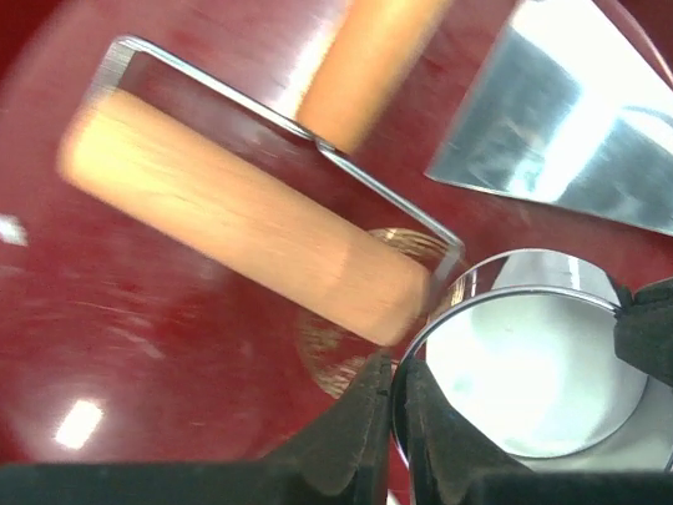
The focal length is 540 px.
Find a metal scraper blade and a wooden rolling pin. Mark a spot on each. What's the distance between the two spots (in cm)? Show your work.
Metal scraper blade: at (578, 137), depth ≈ 19.0 cm
Wooden rolling pin: at (137, 161), depth ≈ 14.2 cm
Offset across the image ≈ 13.4 cm
Depth offset = 19.0 - 14.2 = 4.8 cm
Distance = sqrt(offset across the image^2 + depth offset^2) = sqrt(13.4^2 + 4.8^2) = 14.2 cm
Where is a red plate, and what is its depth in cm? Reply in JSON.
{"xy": [64, 321], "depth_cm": 17.7}
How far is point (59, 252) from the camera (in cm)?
17.1
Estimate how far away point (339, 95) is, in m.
0.15
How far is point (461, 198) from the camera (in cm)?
19.4
